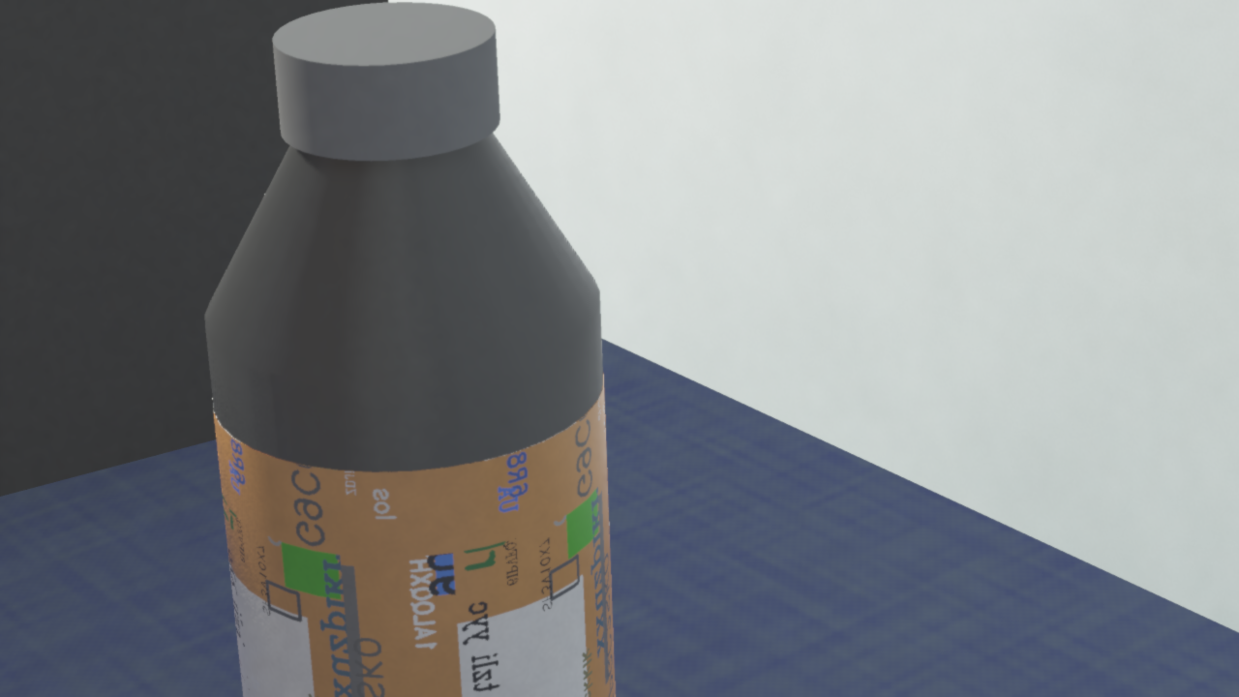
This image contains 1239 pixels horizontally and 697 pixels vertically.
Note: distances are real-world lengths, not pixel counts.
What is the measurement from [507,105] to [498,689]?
0.597 m

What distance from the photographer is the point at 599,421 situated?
35.5cm

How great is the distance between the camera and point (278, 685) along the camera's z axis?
1.168 feet

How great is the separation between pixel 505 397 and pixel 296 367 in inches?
1.10

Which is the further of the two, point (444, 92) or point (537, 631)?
point (537, 631)

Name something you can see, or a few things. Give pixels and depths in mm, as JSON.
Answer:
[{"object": "bottle", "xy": [408, 386], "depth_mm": 329}]

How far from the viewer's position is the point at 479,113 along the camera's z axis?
0.335 meters

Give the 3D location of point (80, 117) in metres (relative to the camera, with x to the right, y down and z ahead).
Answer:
(-0.104, -0.045, 0.486)

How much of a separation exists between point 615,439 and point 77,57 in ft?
0.434

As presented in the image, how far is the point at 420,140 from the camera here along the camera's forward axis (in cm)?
33.0

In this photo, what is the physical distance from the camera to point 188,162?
19.71 inches

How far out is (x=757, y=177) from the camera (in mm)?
829

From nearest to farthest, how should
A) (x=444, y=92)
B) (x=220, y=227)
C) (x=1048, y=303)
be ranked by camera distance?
(x=444, y=92) < (x=220, y=227) < (x=1048, y=303)

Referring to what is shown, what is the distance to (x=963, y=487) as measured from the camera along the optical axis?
2.596 ft

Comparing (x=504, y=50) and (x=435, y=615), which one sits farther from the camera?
(x=504, y=50)

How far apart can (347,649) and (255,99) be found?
185 mm

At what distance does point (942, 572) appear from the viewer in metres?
0.463

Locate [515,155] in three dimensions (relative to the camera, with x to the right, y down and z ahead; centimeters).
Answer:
(-3.9, -7.2, 93.6)
